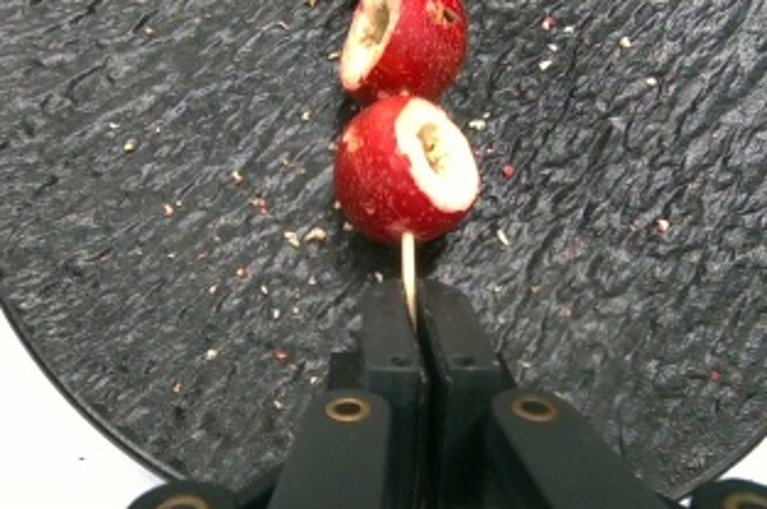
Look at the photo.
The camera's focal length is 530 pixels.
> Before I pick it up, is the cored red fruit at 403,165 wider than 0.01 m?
yes
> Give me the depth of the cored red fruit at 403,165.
I'd estimate 0.087 m.
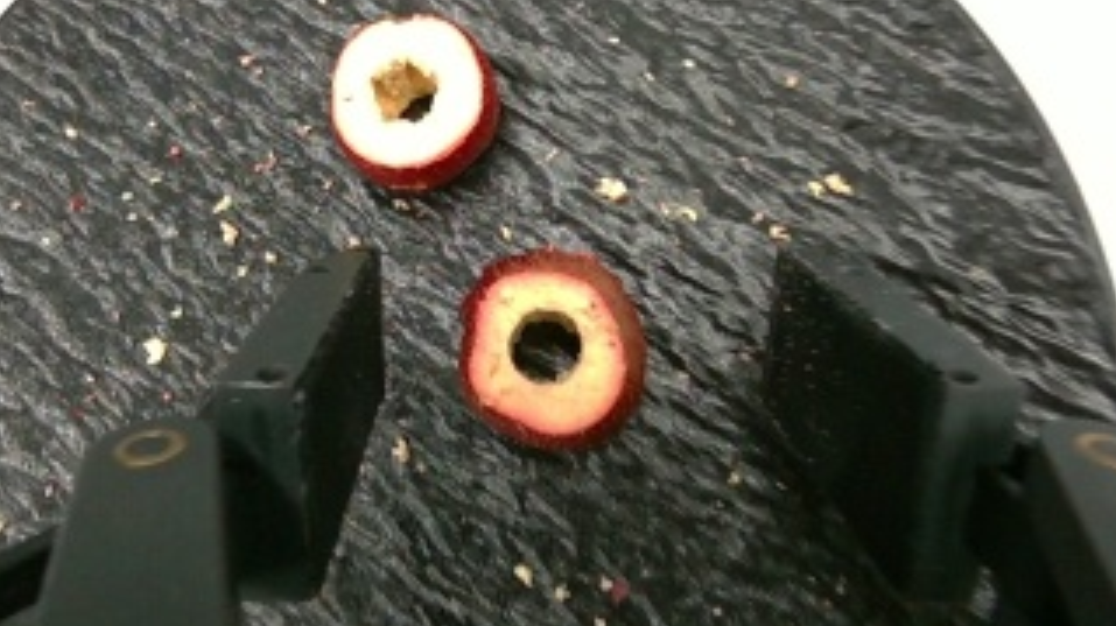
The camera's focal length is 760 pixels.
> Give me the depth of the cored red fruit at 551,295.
I'd estimate 0.114 m.
